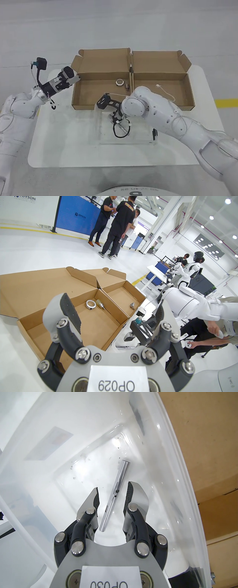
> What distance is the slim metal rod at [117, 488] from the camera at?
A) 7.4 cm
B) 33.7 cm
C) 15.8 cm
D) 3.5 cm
C) 15.8 cm
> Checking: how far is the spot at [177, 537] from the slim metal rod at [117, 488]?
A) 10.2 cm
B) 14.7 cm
B) 14.7 cm
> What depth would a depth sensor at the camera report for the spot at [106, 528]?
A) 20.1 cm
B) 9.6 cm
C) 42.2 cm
A) 20.1 cm
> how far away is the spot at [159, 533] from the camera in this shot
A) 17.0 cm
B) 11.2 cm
A) 17.0 cm
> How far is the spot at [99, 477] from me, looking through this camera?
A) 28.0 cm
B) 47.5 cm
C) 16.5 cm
C) 16.5 cm
